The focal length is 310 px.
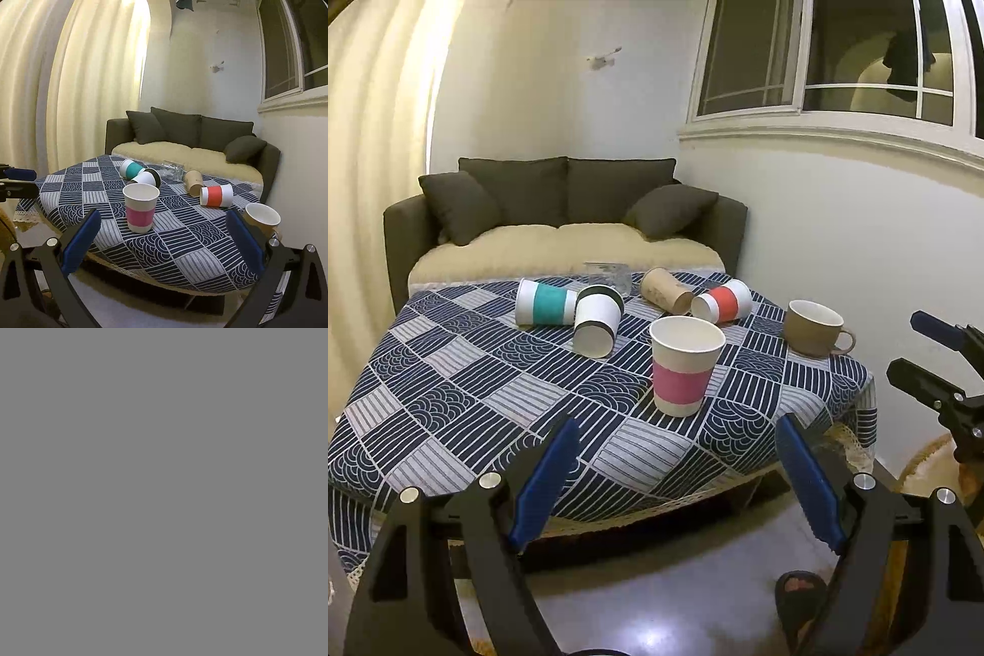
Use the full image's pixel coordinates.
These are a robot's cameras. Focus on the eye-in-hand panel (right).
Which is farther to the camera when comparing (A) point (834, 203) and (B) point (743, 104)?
(B) point (743, 104)

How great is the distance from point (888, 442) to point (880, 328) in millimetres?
330

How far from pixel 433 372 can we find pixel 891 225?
99.6 centimetres

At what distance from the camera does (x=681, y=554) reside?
520mm

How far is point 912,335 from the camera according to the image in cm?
58.6

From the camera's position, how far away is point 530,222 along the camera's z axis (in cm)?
129.9

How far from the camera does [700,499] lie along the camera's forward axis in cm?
35.2

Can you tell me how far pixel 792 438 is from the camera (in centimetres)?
9.8

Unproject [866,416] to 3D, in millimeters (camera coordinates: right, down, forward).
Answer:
(375, 158, 453)

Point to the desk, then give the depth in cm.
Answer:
(441, 383), 32.3 cm

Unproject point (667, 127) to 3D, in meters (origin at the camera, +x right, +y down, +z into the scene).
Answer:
(0.042, -1.113, 1.478)

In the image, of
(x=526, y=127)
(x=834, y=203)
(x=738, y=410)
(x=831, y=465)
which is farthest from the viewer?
(x=526, y=127)

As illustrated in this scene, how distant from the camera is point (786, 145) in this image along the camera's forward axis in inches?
34.92

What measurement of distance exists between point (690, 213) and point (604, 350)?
92.6cm

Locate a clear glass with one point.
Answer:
[607,275]

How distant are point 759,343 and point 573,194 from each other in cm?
122.7

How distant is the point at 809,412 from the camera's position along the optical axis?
1.227 feet

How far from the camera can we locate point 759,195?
1.066 metres

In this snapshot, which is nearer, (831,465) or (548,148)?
(831,465)
